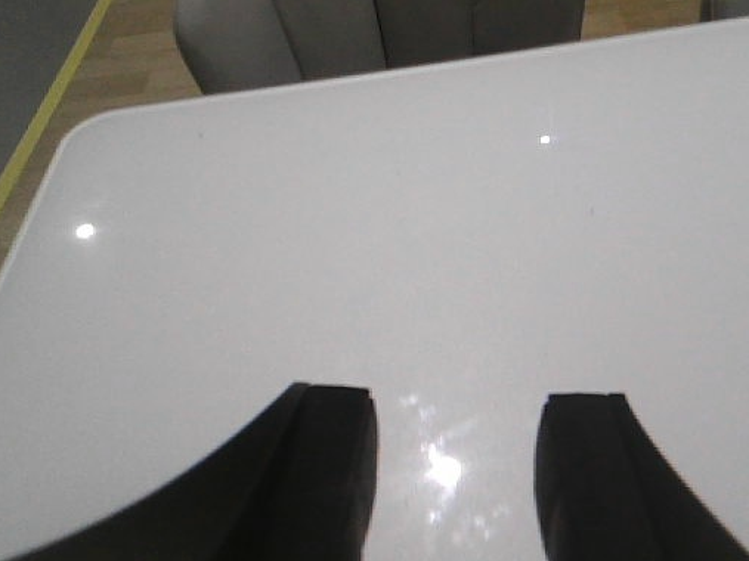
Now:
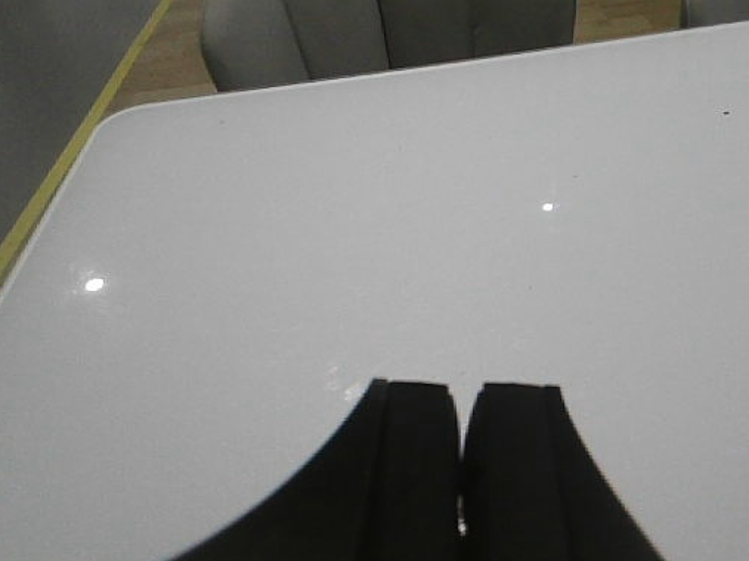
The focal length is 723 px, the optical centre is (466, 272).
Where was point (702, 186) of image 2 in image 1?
[727, 223]
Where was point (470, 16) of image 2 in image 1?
out of view
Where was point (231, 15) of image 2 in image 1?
[210, 0]
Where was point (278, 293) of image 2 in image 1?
[269, 350]
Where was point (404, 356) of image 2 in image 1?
[406, 434]
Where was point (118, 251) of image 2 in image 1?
[96, 295]
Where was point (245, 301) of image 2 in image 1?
[234, 361]
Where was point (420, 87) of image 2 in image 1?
[417, 91]
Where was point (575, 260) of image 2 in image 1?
[590, 315]
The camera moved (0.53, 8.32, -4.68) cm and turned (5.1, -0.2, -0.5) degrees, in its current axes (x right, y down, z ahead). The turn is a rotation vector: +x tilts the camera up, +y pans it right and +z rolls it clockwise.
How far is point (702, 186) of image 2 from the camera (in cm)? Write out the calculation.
Match in image 1: (727, 223)
Lens distortion: small
With the camera's turn undone = (727, 223) rotated by (-5.1, 0.2, 0.5) degrees = (729, 290)
Parallax in y = 290 − 186 = 104 px
Pixels from centre = 290 − 272 = 18 px
Depth = (focal length × move down − pixels from centre × move ahead) ÷ parallax = (723 × 8.32 − 18 × (-4.68)) ÷ 104 = (6015.36 − (-84.24)) ÷ 104 = 6099.6 ÷ 104 = 58.7 cm
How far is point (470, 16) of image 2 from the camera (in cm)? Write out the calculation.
Match in image 1: out of view, so can't triangulate
Depth ≈ 103.1 cm
